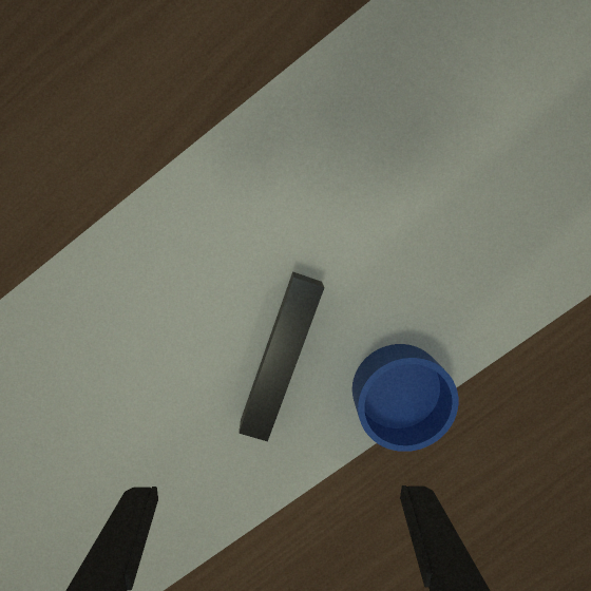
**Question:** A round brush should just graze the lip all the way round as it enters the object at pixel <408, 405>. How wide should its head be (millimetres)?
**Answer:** 57 millimetres.

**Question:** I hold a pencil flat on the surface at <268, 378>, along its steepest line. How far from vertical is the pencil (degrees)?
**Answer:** 90 degrees.

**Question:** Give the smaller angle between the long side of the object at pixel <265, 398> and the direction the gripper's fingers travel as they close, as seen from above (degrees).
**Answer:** 72 degrees.

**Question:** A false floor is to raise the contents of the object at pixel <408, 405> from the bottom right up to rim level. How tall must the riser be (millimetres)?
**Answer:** 22 millimetres.

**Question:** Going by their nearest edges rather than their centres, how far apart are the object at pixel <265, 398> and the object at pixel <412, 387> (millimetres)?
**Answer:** 44 millimetres.

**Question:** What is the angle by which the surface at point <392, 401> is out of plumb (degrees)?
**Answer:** 90 degrees.

